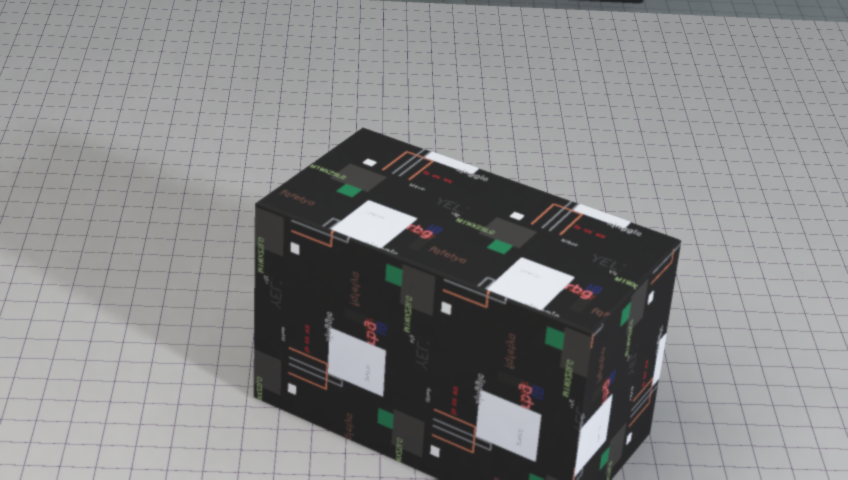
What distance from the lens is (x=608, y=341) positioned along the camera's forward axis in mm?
543

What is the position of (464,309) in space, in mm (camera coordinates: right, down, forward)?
(13, 22, 551)

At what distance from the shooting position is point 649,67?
0.864 meters

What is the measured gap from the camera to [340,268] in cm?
57.2

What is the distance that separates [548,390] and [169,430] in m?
0.141

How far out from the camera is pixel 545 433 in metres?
0.556

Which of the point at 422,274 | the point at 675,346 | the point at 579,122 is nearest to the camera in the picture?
the point at 422,274

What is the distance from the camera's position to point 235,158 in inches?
30.14

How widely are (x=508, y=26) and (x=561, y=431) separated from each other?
382 millimetres

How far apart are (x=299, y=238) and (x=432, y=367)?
6.1 centimetres

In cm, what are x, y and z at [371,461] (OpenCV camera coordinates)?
(-1.8, 7.6, 59.8)

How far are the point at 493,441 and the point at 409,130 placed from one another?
25.6 centimetres

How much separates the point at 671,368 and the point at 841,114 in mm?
235

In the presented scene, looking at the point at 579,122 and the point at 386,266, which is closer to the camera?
the point at 386,266

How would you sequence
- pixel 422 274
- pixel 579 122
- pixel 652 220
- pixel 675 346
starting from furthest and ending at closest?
1. pixel 579 122
2. pixel 652 220
3. pixel 675 346
4. pixel 422 274

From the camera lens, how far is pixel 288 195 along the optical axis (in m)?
0.583

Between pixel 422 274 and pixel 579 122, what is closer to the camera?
pixel 422 274

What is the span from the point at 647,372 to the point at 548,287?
0.065 meters

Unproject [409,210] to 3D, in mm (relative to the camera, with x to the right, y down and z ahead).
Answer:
(-5, -10, 580)

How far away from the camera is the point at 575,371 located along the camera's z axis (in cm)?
53.8

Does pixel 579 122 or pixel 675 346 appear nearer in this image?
pixel 675 346

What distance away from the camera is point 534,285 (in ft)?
1.793

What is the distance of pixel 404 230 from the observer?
569mm
